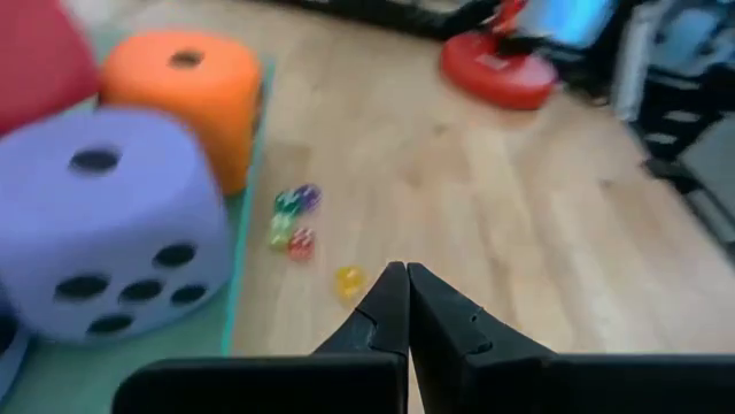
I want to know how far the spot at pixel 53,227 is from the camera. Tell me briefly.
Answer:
It's about 130mm away.
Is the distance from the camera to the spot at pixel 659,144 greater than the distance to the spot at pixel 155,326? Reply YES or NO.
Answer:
YES
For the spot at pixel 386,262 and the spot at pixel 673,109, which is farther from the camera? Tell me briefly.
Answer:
The spot at pixel 673,109, it's more distant.
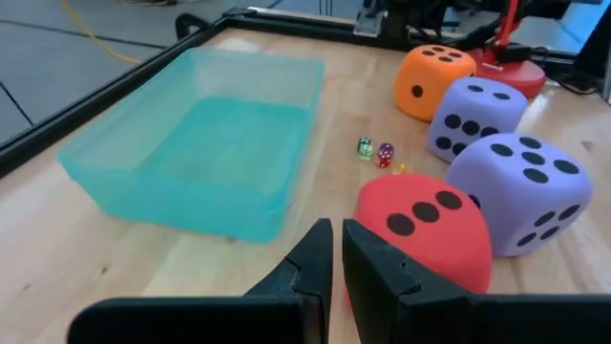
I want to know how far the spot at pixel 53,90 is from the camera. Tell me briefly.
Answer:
It's about 2084mm away.
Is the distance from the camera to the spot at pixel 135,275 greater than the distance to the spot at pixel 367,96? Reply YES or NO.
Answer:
NO
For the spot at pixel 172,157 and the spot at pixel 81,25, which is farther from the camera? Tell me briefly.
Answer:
The spot at pixel 81,25, it's more distant.
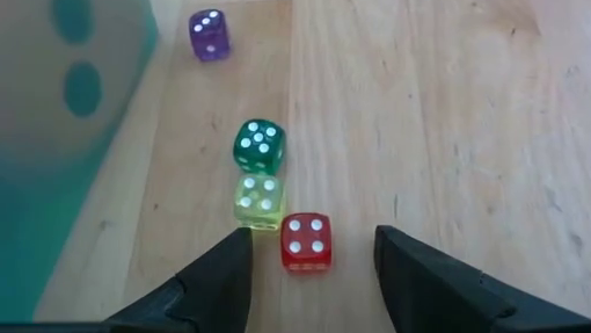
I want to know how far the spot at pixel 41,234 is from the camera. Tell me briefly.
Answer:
It's about 104mm away.
